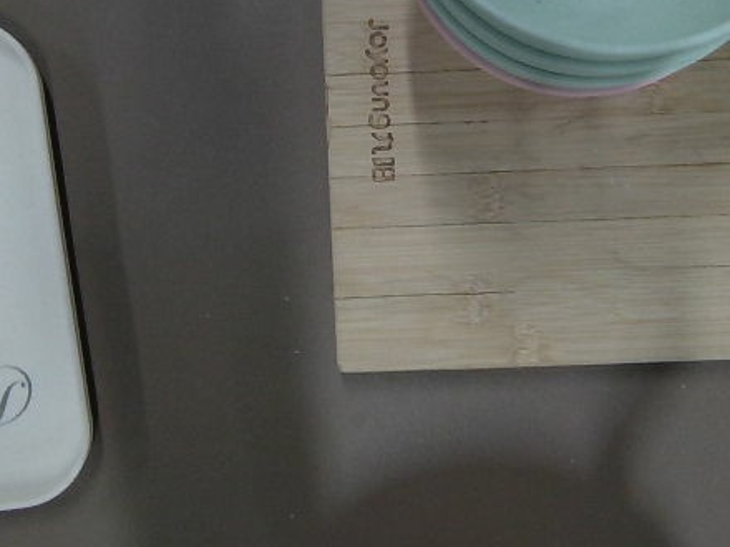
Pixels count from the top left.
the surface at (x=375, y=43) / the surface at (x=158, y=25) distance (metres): 0.101
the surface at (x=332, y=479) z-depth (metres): 0.360
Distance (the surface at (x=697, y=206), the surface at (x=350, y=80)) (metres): 0.160
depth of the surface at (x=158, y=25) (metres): 0.344
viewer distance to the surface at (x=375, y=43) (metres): 0.325
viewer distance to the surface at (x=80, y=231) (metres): 0.357
